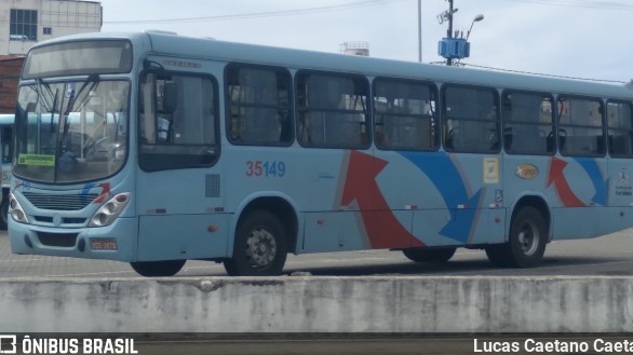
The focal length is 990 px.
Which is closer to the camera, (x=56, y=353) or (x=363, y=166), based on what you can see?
(x=56, y=353)

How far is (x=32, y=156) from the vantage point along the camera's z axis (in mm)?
12816

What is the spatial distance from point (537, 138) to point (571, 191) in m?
1.30

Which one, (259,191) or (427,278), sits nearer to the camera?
(427,278)

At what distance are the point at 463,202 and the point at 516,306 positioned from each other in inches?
249

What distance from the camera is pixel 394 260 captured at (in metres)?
19.5

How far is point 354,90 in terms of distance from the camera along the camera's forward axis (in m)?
15.0

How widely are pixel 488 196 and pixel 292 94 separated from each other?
4.64m

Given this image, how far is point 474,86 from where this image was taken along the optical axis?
16.9 metres

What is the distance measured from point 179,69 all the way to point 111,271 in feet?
16.8

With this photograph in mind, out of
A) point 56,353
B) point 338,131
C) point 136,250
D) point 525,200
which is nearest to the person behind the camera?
point 56,353

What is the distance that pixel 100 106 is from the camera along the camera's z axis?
12388 mm

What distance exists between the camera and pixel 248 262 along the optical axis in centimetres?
1348

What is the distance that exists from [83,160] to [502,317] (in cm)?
549

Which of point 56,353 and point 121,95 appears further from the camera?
point 121,95

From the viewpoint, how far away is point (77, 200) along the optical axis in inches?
484

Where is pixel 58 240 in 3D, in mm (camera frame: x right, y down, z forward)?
(-3209, 780, 12405)

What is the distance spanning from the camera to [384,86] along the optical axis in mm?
15381

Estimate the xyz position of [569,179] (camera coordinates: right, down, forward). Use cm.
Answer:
(466, 4, 1827)

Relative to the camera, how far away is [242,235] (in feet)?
43.9

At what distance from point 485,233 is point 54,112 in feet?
25.2

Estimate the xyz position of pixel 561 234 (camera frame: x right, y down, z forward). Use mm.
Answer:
(4478, 1048, 18193)

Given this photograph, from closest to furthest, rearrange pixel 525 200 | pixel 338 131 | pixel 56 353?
pixel 56 353
pixel 338 131
pixel 525 200
